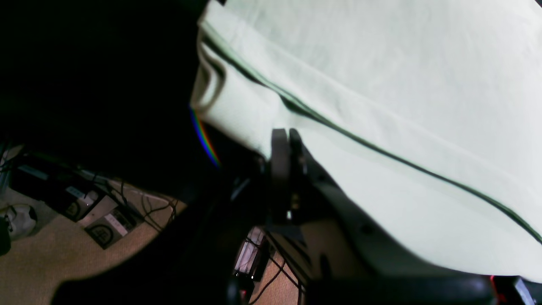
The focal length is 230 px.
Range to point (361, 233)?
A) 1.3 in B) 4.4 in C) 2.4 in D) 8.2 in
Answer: C) 2.4 in
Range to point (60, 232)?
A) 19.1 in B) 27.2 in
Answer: B) 27.2 in
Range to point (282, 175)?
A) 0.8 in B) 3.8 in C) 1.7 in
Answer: B) 3.8 in
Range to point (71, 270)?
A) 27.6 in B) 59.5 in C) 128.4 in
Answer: A) 27.6 in
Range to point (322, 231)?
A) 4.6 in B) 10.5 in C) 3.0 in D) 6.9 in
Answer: C) 3.0 in
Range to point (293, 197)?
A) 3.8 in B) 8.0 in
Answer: A) 3.8 in
